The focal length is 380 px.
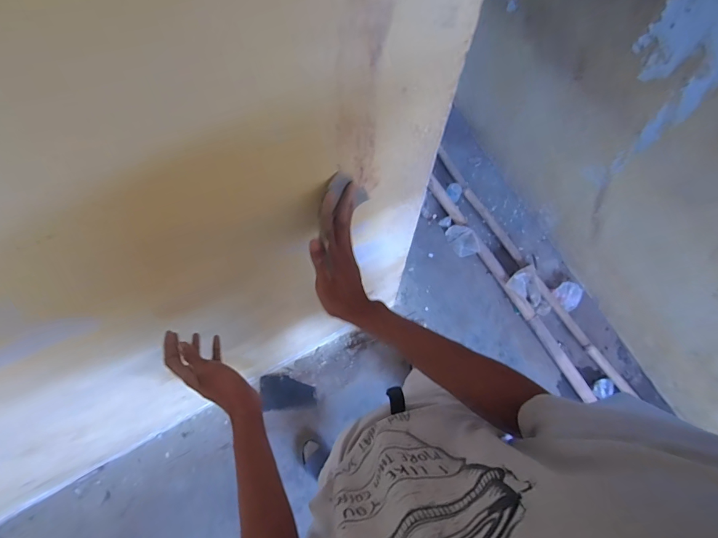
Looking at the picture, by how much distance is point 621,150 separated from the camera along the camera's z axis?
3.928 ft

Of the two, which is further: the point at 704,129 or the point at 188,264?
the point at 704,129

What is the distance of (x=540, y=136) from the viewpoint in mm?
1472

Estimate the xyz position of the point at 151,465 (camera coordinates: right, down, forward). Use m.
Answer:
(-0.824, 0.780, 1.531)

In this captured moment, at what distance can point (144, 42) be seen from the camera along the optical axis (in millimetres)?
602

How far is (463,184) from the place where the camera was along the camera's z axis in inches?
69.55

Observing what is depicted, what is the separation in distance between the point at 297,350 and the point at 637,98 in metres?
1.42

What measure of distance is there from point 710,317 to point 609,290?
1.248 ft

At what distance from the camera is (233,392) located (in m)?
0.51

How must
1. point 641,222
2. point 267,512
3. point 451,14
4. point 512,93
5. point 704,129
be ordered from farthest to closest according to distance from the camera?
point 512,93
point 641,222
point 704,129
point 267,512
point 451,14

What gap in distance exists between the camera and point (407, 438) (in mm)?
494

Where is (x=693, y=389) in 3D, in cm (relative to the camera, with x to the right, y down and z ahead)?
(121.0, 43.6, 139.4)

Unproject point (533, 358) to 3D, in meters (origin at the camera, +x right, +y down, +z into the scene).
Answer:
(0.742, 0.381, 1.637)

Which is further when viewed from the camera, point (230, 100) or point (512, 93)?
point (512, 93)

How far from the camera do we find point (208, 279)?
790 mm

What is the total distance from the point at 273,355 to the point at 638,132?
1.46 meters

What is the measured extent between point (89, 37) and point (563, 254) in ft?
5.72

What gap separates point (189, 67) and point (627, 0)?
104.7cm

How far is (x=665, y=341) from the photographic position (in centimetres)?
141.4

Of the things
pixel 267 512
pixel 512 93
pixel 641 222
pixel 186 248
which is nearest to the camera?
pixel 267 512

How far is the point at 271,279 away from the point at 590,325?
1506 mm

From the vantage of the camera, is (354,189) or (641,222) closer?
(354,189)

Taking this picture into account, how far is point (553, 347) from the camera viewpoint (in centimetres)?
161.4
